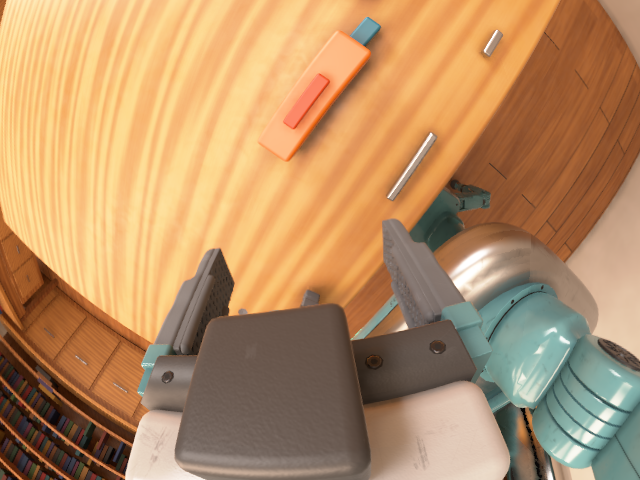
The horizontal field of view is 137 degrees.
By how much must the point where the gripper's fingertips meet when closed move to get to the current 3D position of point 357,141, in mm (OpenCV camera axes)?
(63, -147, 202)

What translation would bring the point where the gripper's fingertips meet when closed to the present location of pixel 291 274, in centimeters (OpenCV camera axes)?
(-4.3, 5.6, 33.9)

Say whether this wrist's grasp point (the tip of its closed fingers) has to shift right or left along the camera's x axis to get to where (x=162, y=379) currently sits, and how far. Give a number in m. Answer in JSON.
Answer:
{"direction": "left", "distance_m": 0.038}

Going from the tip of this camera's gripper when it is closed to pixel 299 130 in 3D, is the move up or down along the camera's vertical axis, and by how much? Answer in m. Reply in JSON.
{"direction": "up", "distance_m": 0.144}

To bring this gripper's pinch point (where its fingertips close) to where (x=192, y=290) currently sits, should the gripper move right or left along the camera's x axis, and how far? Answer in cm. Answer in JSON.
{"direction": "left", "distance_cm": 5.1}

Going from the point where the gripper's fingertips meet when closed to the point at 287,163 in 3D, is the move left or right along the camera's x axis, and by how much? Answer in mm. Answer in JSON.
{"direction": "left", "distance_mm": 39}

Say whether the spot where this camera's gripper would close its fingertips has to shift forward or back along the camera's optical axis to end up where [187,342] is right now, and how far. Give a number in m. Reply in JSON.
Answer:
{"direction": "back", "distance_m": 0.066}

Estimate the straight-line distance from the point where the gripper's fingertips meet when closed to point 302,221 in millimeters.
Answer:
282

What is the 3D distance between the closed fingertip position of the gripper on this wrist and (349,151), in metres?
0.256

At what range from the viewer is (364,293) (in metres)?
1.530

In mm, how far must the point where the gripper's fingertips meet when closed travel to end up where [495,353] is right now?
259

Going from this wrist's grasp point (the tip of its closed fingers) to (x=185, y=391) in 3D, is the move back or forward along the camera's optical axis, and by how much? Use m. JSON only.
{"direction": "back", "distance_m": 0.097}

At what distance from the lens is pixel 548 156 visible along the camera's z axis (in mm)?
968

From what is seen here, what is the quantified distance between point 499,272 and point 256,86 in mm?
399

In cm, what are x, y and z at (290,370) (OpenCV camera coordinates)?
(-0.5, 2.2, 4.2)

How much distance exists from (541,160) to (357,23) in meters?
1.292

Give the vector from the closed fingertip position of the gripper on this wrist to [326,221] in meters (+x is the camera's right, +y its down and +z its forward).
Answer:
(0.020, -0.038, 0.274)

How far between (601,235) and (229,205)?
6.599 ft

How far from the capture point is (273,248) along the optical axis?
47.0 centimetres

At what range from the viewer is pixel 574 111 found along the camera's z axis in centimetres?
81.0
